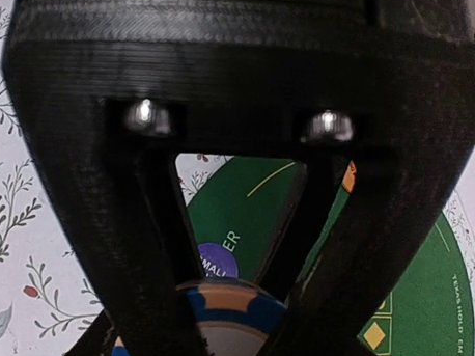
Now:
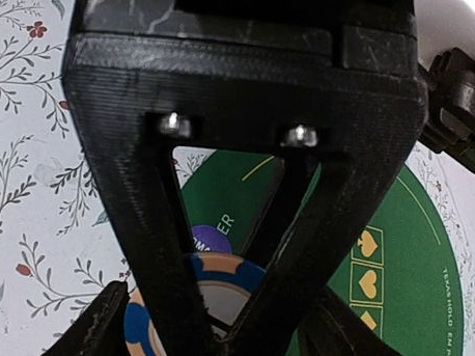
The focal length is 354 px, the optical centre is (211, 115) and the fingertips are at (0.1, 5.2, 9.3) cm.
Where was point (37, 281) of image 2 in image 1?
[45, 302]
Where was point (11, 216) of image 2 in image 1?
[18, 239]
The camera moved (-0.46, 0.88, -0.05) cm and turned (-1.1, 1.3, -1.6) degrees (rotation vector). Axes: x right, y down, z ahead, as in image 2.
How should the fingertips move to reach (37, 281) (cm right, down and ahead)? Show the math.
Same point in image 1: (45, 302)
Lens distortion: too large to triangulate
Depth: about 20.0 cm
Right of the camera: about -11.7 cm
Down from the camera: about 11.2 cm
Offset = (right, down, depth) - fingertips = (-11.7, 11.2, 20.0) - (0.1, 5.2, 9.3) = (-11.8, 6.0, 10.7) cm
Between the fingers? no
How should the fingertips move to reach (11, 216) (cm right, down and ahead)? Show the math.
Same point in image 1: (18, 239)
Lens distortion: too large to triangulate
Depth: about 21.2 cm
Right of the camera: about -13.8 cm
Down from the camera: about 7.0 cm
Offset = (right, down, depth) - fingertips = (-13.8, 7.0, 21.2) - (0.1, 5.2, 9.3) = (-13.9, 1.8, 11.9) cm
Between the fingers? no
